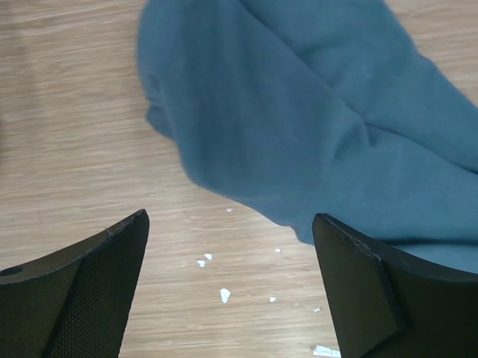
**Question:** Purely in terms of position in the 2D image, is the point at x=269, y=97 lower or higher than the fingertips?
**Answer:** The point at x=269, y=97 is higher in the 2D image.

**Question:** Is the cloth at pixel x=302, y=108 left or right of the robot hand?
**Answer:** Pretty sure it's right.

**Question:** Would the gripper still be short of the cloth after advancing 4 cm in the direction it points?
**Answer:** yes

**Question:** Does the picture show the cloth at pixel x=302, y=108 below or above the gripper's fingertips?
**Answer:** The cloth at pixel x=302, y=108 appears above the gripper's fingertips in the picture.

